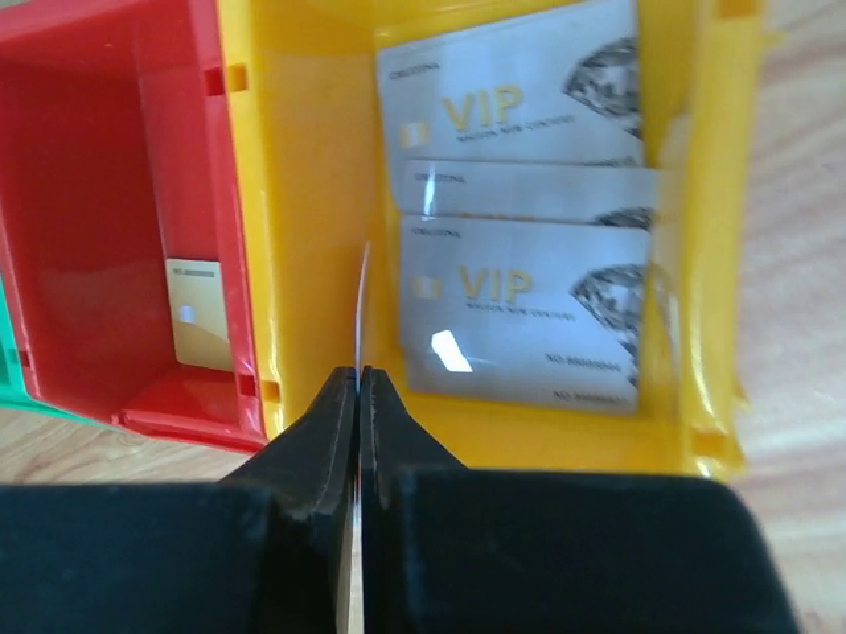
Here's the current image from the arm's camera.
- Judging by the image, how wide do you think the card seen at [524, 291] is?
- approximately 3.3 inches
- Depth estimate for the card seen at [524, 291], please.
- approximately 8.0 inches
- At what distance from the camera does the yellow bin appear?
- approximately 6.5 inches
